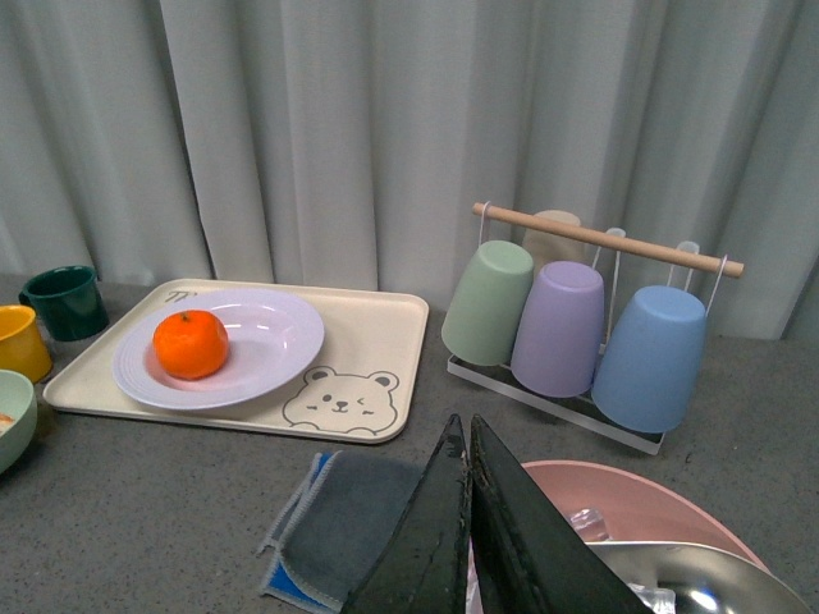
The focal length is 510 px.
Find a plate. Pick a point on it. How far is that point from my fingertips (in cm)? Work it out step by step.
Where the fingertips would meet: pixel (450, 427), depth ~ 10.0 cm
Plate: pixel (274, 326), depth ~ 62.9 cm
Ahead = object depth - fingertip depth = 62.9 - 10.0 = 52.9 cm
Right of the fingertips ~ -17.5 cm
Down from the fingertips ~ -0.6 cm
Total distance = sqrt(ahead**2 + right**2 + down**2) = sqrt(52.9**2 + (-17.5)**2 + (-0.6)**2) = 55.7 cm
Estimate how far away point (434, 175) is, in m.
0.600
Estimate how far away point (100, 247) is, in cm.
75.8
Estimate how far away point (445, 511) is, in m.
0.073
